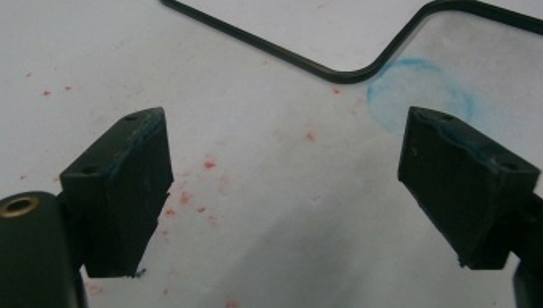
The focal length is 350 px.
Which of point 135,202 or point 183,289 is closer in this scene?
point 135,202

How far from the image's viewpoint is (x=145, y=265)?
0.126 m

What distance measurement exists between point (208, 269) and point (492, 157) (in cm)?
9.5

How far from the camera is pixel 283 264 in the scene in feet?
0.404

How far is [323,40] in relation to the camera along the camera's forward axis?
18.4 centimetres

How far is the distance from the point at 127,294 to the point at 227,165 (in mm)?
61

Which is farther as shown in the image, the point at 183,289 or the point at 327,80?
the point at 327,80

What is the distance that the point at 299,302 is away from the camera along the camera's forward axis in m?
0.116

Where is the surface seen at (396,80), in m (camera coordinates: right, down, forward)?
(0.061, -0.036, 0.169)

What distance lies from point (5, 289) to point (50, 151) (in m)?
0.123

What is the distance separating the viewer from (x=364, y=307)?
0.113 metres

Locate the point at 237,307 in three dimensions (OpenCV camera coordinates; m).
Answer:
(-0.012, 0.052, 0.116)

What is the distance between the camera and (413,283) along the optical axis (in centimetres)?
11.7

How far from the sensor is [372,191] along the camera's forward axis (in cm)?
13.7

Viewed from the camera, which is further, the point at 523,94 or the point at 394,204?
the point at 523,94

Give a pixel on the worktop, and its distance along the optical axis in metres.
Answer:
[27,34], 0.213 metres

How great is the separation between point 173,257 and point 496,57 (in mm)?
178

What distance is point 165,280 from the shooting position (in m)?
0.123
